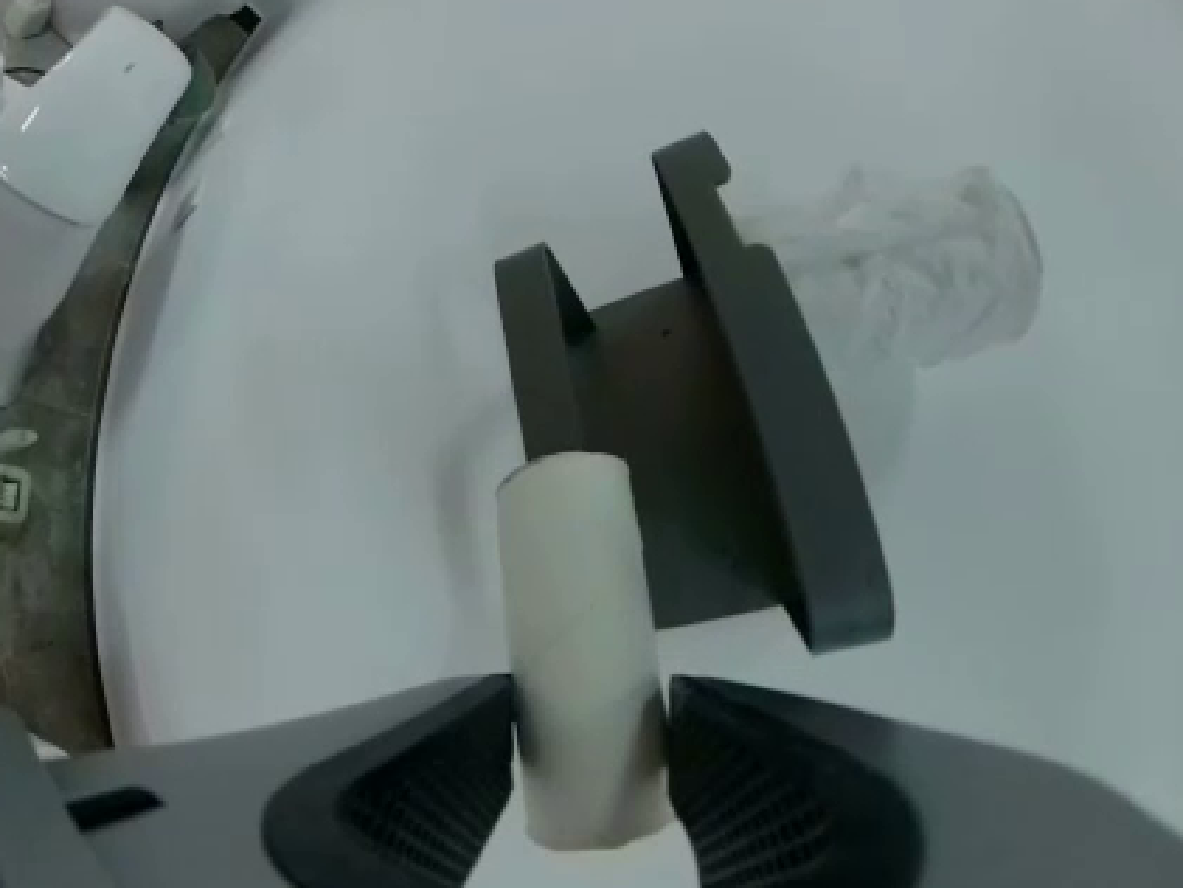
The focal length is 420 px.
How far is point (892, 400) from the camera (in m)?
0.164
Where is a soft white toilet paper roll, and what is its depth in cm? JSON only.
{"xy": [574, 571], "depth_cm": 10.0}
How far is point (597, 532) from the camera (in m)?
0.103
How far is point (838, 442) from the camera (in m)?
0.088
